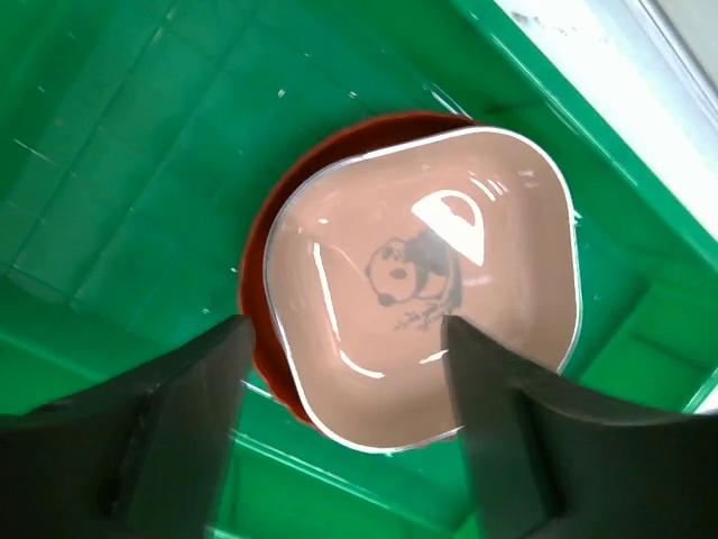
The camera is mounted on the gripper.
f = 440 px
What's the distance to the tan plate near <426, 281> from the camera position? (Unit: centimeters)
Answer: It's roughly 23.5 cm from the lens.
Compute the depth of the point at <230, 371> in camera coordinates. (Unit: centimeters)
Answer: Its depth is about 12.3 cm.
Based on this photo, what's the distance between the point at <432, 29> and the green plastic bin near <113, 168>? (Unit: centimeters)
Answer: roughly 14.9 cm
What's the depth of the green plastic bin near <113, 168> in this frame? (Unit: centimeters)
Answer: The green plastic bin near <113, 168> sits about 19.4 cm away.
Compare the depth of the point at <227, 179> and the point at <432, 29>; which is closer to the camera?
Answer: Looks like the point at <432, 29>.
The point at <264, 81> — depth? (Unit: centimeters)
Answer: Its depth is about 19.8 cm.
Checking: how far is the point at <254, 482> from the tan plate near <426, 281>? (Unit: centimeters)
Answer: Somewhere around 13.9 cm.
